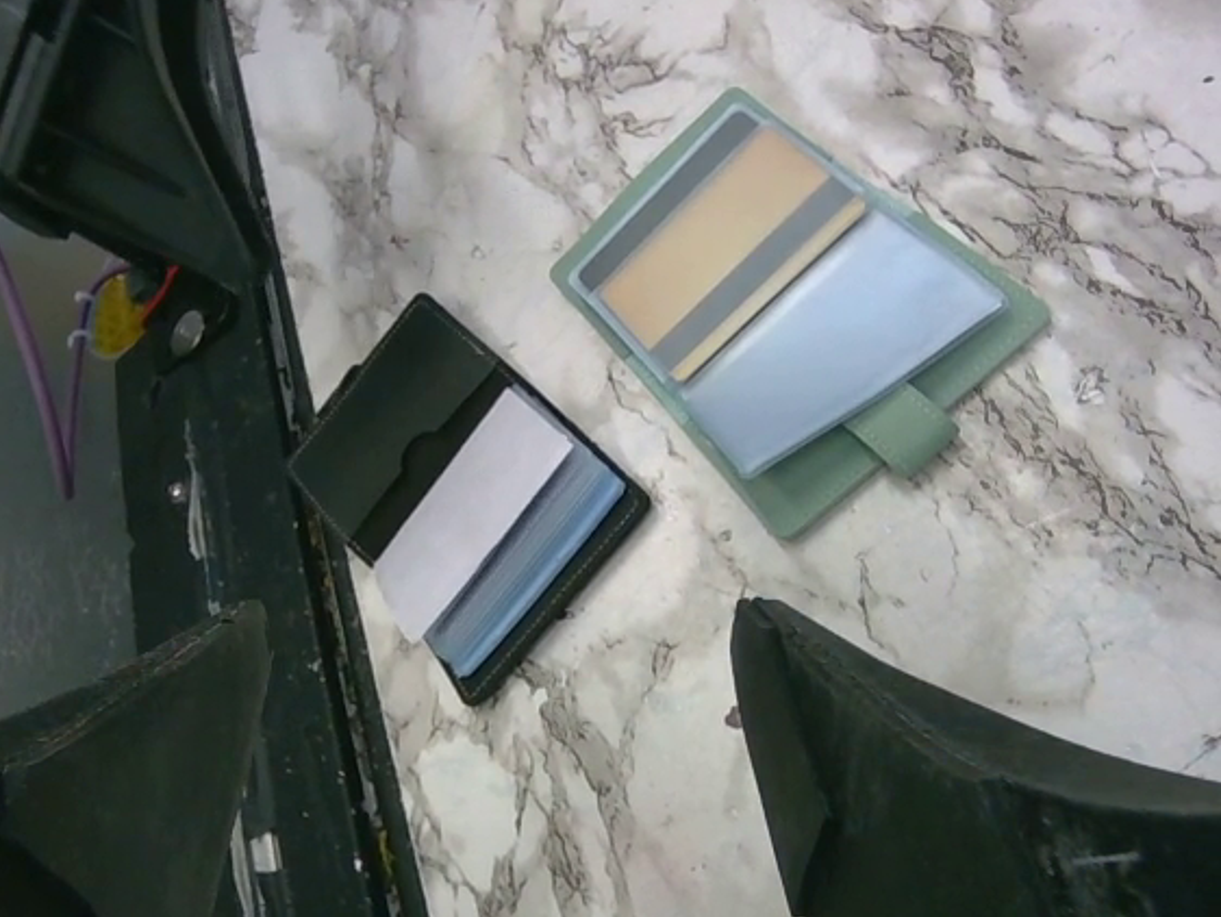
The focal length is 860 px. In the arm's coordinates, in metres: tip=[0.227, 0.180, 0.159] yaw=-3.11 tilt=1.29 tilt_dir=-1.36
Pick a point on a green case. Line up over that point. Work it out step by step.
Green case: pixel (904, 429)
Going straight down, the gripper lands at: (766, 715)
Offset right in the picture ≈ 0.056 m
Offset up in the picture ≈ 0.077 m
Picture right, in the arm's axes = (cos(yaw), sin(yaw)) = (cos(-3.11), sin(-3.11)) = (-1.000, -0.032)
Picture up, in the arm's axes = (-sin(yaw), cos(yaw)) = (0.032, -1.000)
Move = offset right · picture right + offset up · picture up = 0.056 · (-1.000, -0.032) + 0.077 · (0.032, -1.000) = (-0.054, -0.079) m
Target = tip + move = (0.227, 0.180) + (-0.054, -0.079) = (0.173, 0.101) m
Length of the move = √((-0.054)² + (-0.079)²) = 0.096 m
Lined up before the move (within 0.02 m)? 0.096 ≥ 0.02, so no
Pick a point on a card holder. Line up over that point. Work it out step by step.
Card holder: pixel (403, 416)
Going straight down, the gripper lands at: (766, 715)
Offset right in the picture ≈ -0.141 m
Offset up in the picture ≈ 0.137 m
Picture right, in the arm's axes = (cos(yaw), sin(yaw)) = (cos(-3.11), sin(-3.11)) = (-1.000, -0.032)
Picture up, in the arm's axes = (-sin(yaw), cos(yaw)) = (0.032, -1.000)
Move = offset right · picture right + offset up · picture up = -0.141 · (-1.000, -0.032) + 0.137 · (0.032, -1.000) = (0.145, -0.132) m
Target = tip + move = (0.227, 0.180) + (0.145, -0.132) = (0.372, 0.048) m
Length of the move = √(0.145² + (-0.132)²) = 0.196 m
Lined up before the move (within 0.02 m)? 0.196 ≥ 0.02, so no
